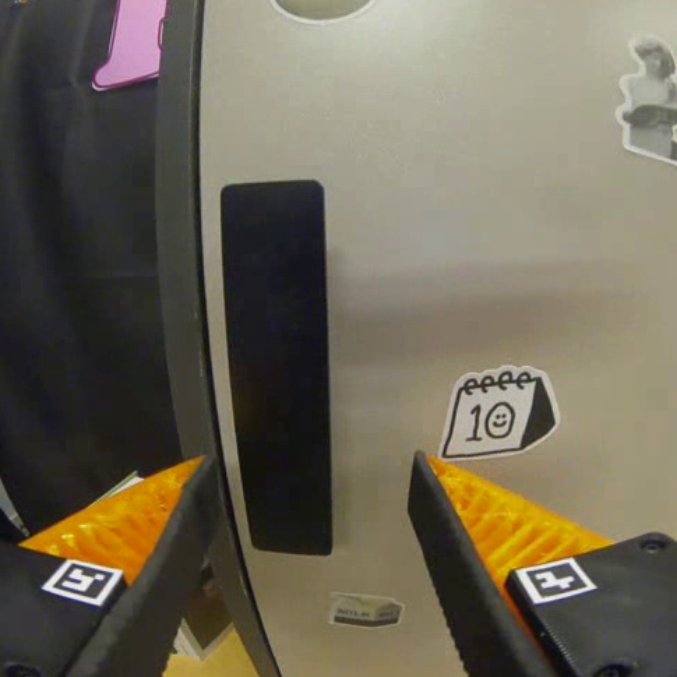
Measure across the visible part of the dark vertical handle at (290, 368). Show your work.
Physical size ~ 3.7 cm
Edge pixels: (228, 370), (328, 367)
Size in pixels = sqrt((328 - 228)**2 + (370 - 367)**2) = 100 px
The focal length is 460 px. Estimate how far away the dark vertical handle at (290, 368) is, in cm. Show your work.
Depth = focal length * physical size / size in pixels = 460 * 3.7 / 100 = 17.0 cm
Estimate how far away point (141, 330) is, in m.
0.655
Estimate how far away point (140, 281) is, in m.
0.652
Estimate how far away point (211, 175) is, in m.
0.162
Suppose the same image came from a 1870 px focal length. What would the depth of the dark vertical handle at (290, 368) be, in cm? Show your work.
Depth = focal length * physical size / size in pixels = 1870 * 3.7 / 100 = 69.2 cm
